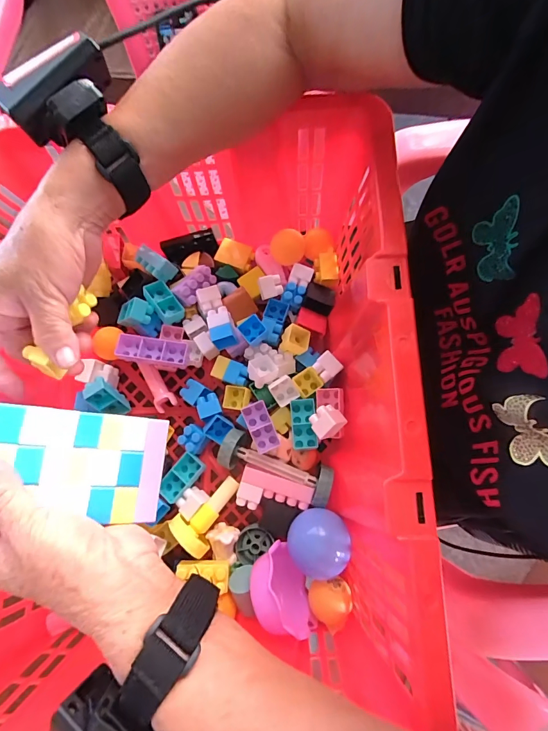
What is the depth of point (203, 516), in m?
0.344
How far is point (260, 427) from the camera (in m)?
0.354
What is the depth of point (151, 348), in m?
0.372
